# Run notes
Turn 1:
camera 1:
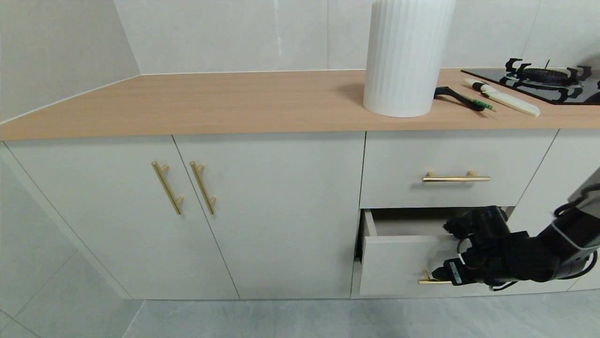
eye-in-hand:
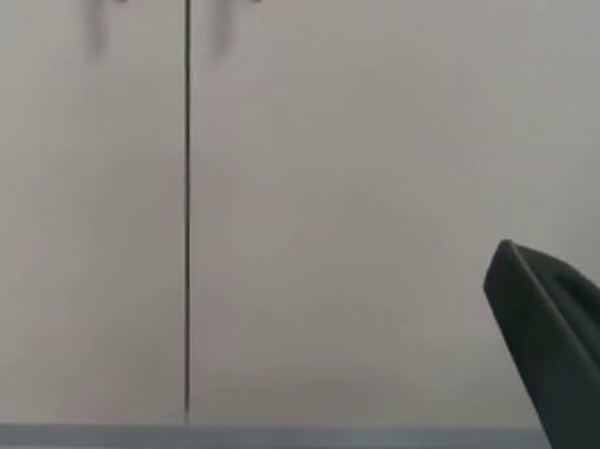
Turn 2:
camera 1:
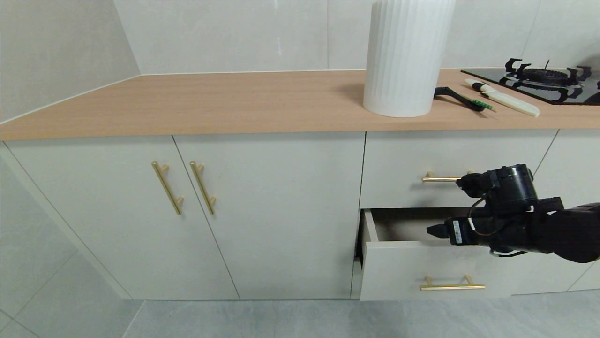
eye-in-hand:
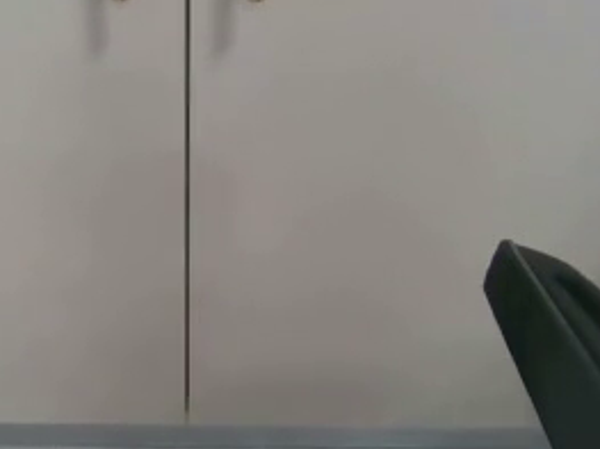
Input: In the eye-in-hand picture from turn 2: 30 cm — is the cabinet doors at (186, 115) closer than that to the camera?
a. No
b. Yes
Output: a.
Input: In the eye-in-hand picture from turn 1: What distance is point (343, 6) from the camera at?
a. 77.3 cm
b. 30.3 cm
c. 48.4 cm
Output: c.
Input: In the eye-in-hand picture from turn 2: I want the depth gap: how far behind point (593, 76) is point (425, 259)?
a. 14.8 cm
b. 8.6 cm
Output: b.
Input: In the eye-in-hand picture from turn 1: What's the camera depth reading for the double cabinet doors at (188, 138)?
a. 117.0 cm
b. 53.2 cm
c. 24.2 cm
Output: b.
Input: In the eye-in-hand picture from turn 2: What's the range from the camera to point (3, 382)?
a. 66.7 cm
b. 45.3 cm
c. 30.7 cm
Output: a.
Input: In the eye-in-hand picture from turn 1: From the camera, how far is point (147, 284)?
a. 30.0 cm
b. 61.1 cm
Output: b.
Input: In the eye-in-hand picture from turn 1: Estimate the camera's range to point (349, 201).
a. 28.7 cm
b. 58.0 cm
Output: b.
